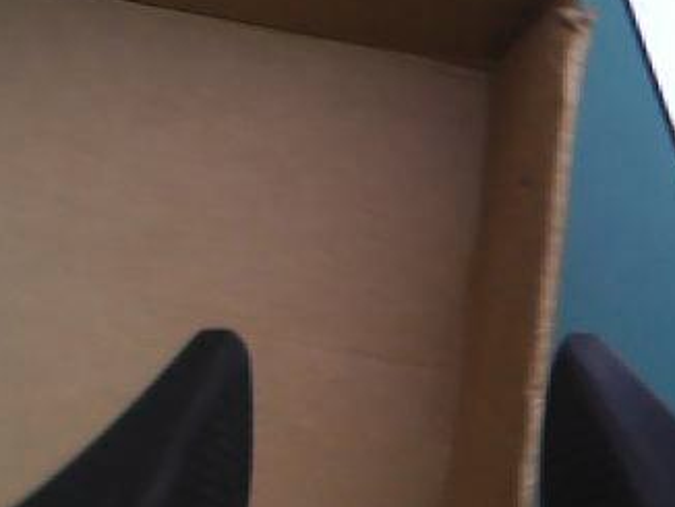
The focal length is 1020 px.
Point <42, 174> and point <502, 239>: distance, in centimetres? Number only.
14.5
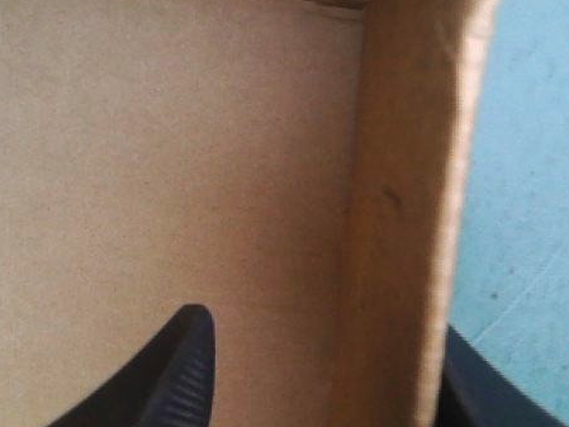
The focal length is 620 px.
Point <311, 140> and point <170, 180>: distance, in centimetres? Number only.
4.4
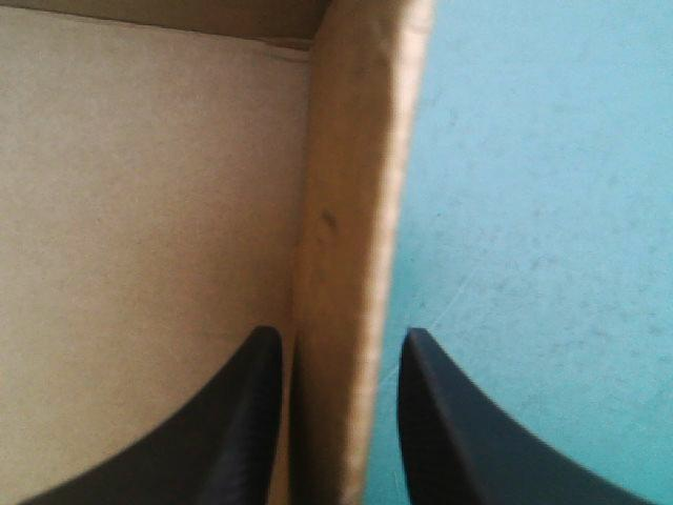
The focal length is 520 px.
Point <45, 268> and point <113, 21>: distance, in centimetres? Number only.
7.6
